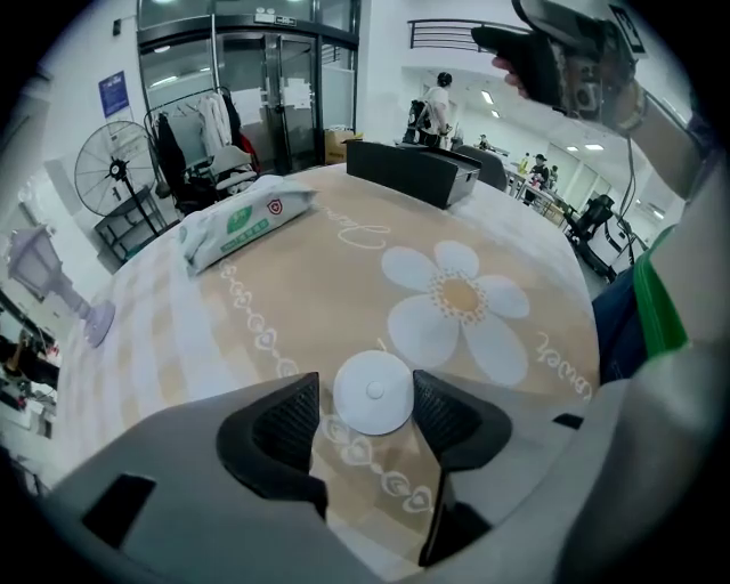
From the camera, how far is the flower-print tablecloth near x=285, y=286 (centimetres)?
That's 15.6 cm.
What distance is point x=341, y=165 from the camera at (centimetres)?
The camera is 42.9 cm from point x=341, y=165.
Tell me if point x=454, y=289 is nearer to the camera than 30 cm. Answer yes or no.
Yes.
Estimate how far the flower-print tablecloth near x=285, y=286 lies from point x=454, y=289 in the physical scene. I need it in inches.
Best guess: 6.6 in.
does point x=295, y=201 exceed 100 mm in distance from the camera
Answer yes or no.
Yes.
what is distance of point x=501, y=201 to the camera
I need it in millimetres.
It's roughly 382 mm from the lens.
